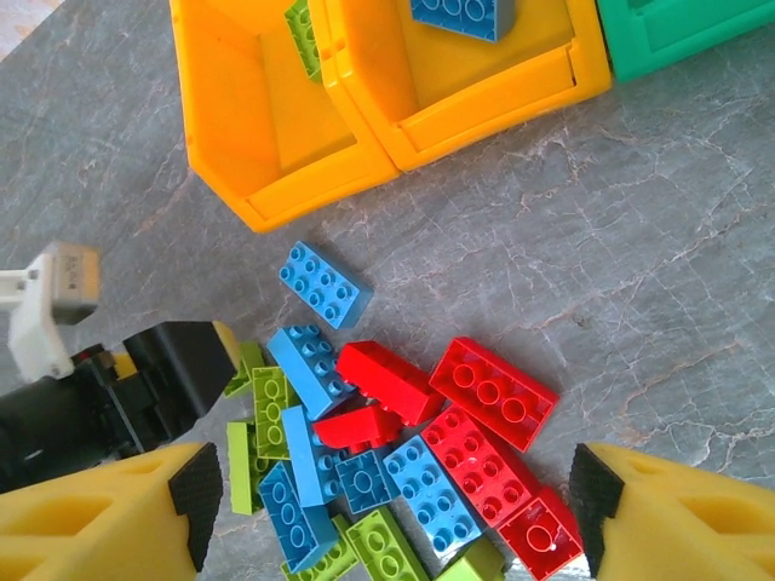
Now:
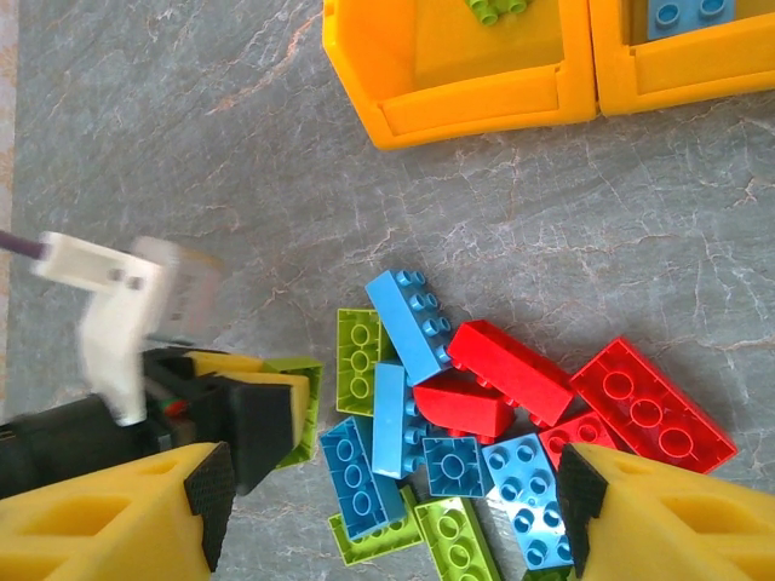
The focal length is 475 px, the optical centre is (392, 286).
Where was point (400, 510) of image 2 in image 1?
[332, 535]
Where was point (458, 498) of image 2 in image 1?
[375, 510]
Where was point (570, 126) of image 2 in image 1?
[396, 184]
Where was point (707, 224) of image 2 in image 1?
[504, 234]
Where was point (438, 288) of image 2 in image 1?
[331, 335]
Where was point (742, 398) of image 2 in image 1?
[562, 363]
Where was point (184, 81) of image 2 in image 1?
[112, 213]
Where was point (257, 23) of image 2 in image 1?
[161, 156]
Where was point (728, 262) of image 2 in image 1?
[524, 259]
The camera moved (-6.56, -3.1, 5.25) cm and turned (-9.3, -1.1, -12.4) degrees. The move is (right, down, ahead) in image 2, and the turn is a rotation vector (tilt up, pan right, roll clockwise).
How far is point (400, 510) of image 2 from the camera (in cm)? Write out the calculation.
Same point in image 1: (332, 535)
Lens distortion: small
With the camera's turn undone = (332, 535) rotated by (9.3, 1.1, 12.4) degrees = (304, 428)
Shift in x = 304 − 400 = -96 px
Pixels from centre = 304 − 392 = -88 px
Depth = (focal length × move right − pixels from centre × move ahead) / shift = (475 × (-6.56) − (-88) × 5.25) / (-96) = (-3116 − (-462)) / (-96) = -2654 / (-96) = 27.6 cm
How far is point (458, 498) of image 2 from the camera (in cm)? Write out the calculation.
Same point in image 1: (375, 510)
Lens distortion: small
With the camera's turn undone = (375, 510) rotated by (9.3, 1.1, 12.4) degrees = (348, 415)
Shift in x = 348 − 458 = -110 px
Pixels from centre = 348 − 392 = -44 px
Depth = (focal length × move right − pixels from centre × move ahead) / shift = (475 × (-6.56) − (-44) × 5.25) / (-110) = (-3116 − (-231)) / (-110) = -2885 / (-110) = 26.2 cm
